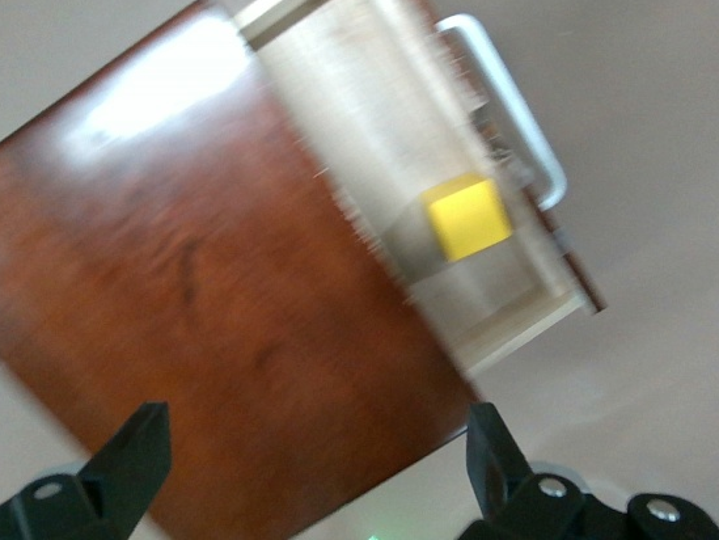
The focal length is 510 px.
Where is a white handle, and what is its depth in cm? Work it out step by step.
Location: (499, 84)
Opposite edges: (453, 16), (558, 199)
Size in the image = sqrt((558 - 453)^2 + (199 - 16)^2) = 211 px
Actual size: about 16.1 cm
Depth = focal length * actual size / size in the image = 510 * 16.1 / 211 = 38.9 cm
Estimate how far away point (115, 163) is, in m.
0.313
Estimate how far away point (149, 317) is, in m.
0.336
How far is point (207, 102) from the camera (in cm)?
30.8
